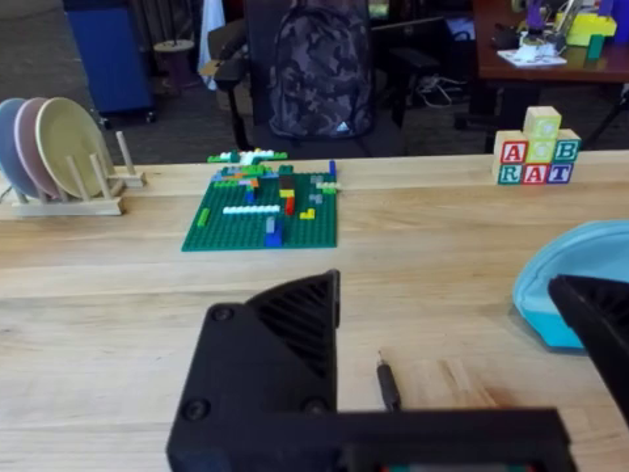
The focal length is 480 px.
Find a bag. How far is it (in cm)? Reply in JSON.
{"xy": [323, 83], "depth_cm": 165.9}
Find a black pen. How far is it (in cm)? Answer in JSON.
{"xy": [389, 388], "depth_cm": 34.1}
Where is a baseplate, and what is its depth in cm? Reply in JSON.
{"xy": [232, 231], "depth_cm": 51.8}
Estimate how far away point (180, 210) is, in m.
0.56
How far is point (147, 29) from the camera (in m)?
3.84
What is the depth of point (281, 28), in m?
1.65
